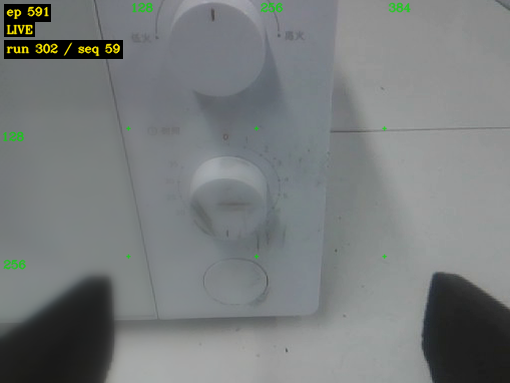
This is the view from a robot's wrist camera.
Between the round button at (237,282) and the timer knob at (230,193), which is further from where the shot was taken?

the round button

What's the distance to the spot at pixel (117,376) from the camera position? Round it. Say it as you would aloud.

twenty-nine centimetres

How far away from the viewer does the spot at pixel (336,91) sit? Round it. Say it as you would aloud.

sixty centimetres

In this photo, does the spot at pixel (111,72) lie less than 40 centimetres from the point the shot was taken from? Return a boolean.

true

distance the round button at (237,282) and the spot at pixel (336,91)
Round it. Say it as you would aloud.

thirty-eight centimetres

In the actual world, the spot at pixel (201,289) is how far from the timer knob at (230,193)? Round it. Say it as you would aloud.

eight centimetres

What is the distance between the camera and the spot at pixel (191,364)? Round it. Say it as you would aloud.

twenty-nine centimetres

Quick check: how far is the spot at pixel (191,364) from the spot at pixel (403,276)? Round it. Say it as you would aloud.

sixteen centimetres

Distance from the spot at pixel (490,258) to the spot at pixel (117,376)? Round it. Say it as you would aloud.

twenty-six centimetres

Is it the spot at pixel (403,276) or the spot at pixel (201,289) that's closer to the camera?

the spot at pixel (201,289)

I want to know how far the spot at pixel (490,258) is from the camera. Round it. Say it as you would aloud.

thirty-six centimetres

